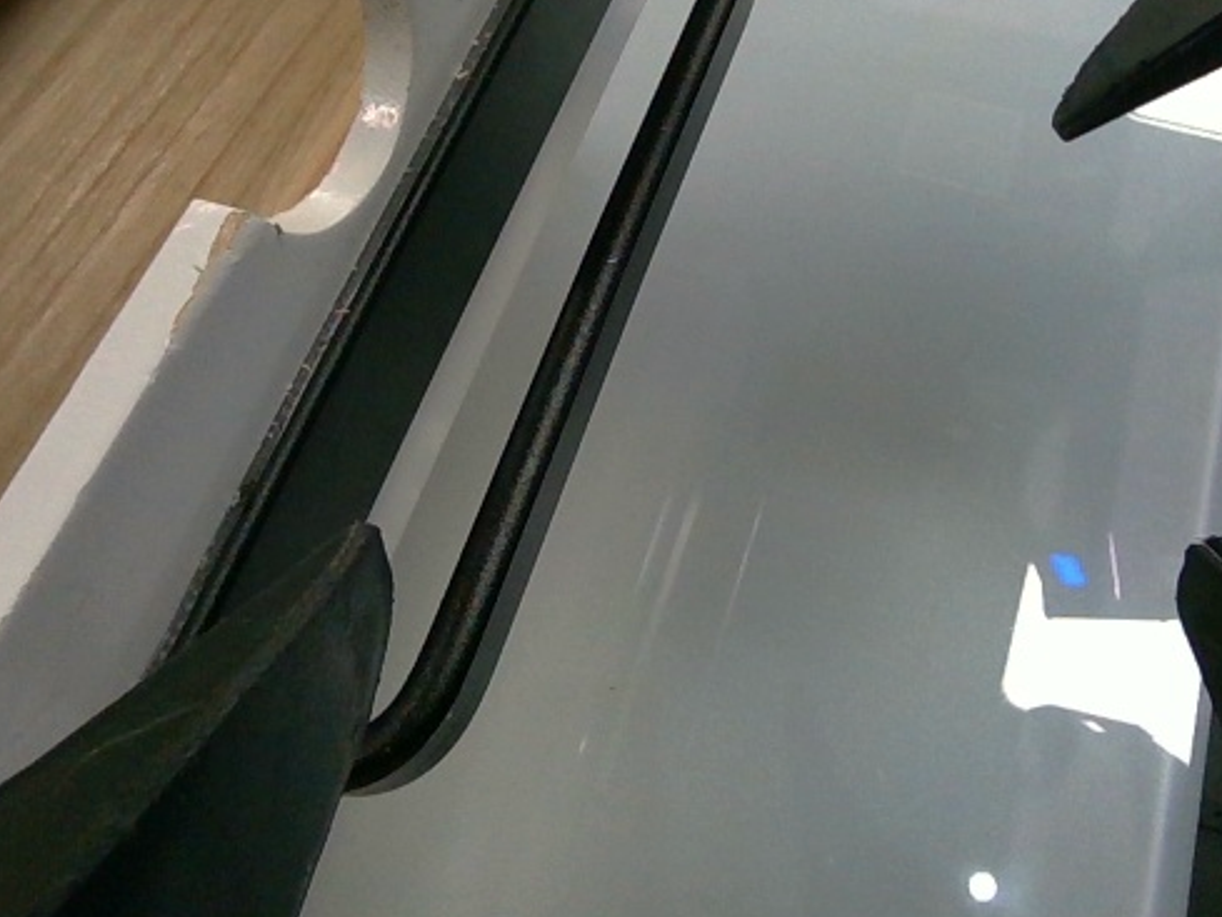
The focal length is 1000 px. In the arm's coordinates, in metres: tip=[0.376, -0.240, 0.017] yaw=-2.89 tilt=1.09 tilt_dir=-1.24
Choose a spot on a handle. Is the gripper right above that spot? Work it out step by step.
Handle: pixel (618, 243)
Where the gripper would land: (810, 823)
Error right in the picture ≈ -0.022 m
Error up in the picture ≈ 0.055 m
Picture right, in the arm's axes = (cos(yaw), sin(yaw)) = (cos(-2.89), sin(-2.89)) = (-0.969, -0.249)
Picture up, in the arm's axes = (-sin(yaw), cos(yaw)) = (0.249, -0.969)
Move = error right * picture right + error up * picture up = -0.022 * (-0.969, -0.249) + 0.055 * (0.249, -0.969) = (0.035, -0.048) m
Goal = tip + move = (0.376, -0.240) + (0.035, -0.048) = (0.411, -0.288) m
Length of the move = sqrt(0.035^2 + (-0.048)^2) = 0.059 m
Lined up (within 0.02 m)? 0.059 >= 0.02, so no
